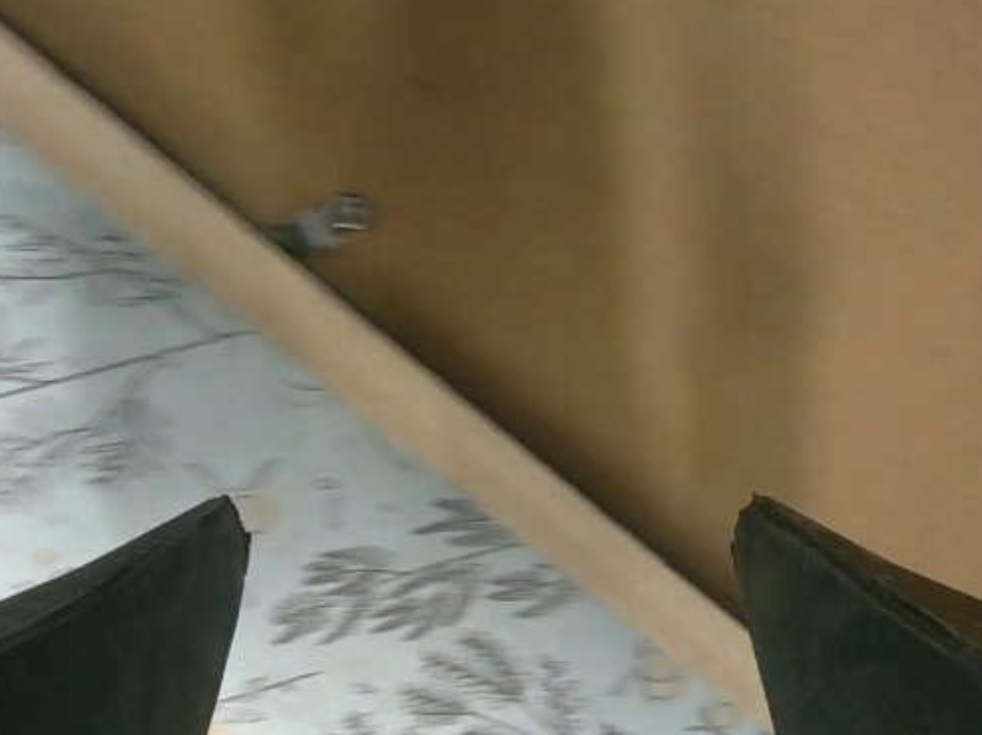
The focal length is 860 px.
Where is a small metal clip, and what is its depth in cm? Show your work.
Pixel: (323, 226)
Edge pixels: (281, 246), (372, 204)
Apparent size = √((372 - 281)² + (246 - 204)²) = 100 px
Physical size ≈ 2.0 cm
Distance from the camera = focal length × physical size / apparent size = 860 × 2.0 / 100 = 17.2 cm
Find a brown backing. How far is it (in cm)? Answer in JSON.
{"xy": [845, 244], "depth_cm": 17.5}
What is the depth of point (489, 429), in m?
0.173
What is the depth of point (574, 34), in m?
0.164
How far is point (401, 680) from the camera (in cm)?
19.7
